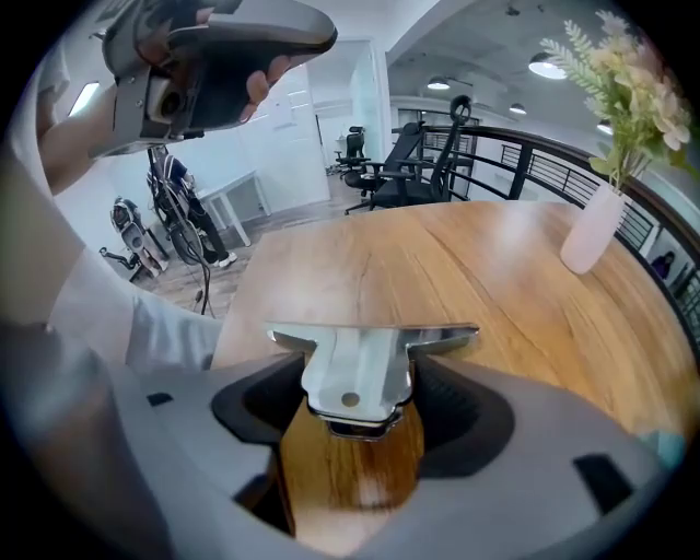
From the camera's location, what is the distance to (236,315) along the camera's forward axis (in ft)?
0.495

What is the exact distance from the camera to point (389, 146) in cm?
201.1

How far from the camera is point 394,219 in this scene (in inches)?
9.82

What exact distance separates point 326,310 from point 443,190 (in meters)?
1.251

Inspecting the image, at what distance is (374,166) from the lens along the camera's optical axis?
4.399 feet

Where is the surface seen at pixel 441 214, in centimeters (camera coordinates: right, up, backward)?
(14.2, 10.0, -24.8)

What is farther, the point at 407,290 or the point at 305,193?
the point at 305,193

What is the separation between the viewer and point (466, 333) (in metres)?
0.102

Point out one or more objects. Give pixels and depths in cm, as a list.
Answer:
- table [471, 275]: 15.4 cm

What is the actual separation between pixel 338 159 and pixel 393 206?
2815 millimetres

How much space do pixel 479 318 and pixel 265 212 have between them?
9.424ft

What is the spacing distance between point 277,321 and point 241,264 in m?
1.770

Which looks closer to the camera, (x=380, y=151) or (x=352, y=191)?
(x=380, y=151)

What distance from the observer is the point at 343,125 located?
2.819m

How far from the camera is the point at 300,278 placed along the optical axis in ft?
0.584

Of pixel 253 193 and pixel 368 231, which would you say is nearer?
pixel 368 231

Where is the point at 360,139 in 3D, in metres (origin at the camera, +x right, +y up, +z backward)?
(0.081, 2.599, -2.624)

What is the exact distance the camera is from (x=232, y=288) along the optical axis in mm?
1264
